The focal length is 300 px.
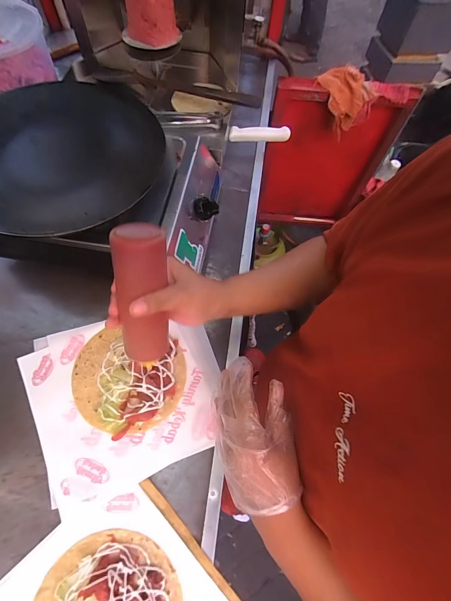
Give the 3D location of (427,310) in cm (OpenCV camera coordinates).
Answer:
(14.0, 0.7, 20.8)

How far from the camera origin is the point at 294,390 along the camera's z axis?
14.16 inches

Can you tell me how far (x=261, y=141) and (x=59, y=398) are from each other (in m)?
0.682

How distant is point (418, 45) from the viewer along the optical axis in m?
0.937

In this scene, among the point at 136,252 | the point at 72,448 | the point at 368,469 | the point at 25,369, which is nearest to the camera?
the point at 368,469

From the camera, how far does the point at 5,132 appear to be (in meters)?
0.496

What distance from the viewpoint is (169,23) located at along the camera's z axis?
0.609 m

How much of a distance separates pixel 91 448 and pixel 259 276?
0.351m

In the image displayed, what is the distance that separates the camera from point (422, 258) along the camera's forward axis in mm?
227

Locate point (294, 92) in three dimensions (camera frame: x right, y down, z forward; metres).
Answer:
(0.217, -0.659, 0.950)

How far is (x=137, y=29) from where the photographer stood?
620 millimetres

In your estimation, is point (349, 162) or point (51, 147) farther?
point (349, 162)

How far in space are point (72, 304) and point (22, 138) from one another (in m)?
0.281

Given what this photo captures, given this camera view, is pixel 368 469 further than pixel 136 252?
No

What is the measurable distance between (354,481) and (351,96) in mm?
1100

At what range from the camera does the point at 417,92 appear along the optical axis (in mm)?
942

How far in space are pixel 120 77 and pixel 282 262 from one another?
687mm

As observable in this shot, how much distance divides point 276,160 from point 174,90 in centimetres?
57.1

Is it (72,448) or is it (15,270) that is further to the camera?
(15,270)

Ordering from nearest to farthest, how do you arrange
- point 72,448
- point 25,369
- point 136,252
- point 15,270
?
point 136,252 → point 72,448 → point 25,369 → point 15,270

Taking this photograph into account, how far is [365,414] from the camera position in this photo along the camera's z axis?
0.784ft

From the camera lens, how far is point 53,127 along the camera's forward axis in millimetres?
496

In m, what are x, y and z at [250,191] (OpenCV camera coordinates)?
(0.056, -0.246, 0.675)
